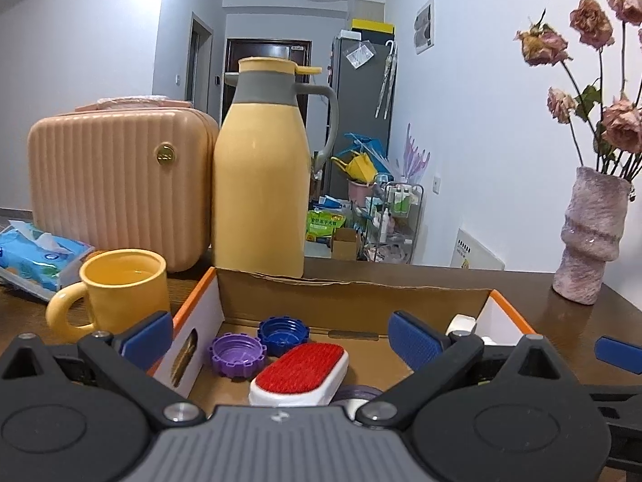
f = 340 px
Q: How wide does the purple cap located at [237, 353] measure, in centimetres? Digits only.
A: 5.3
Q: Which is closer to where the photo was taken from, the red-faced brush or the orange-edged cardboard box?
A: red-faced brush
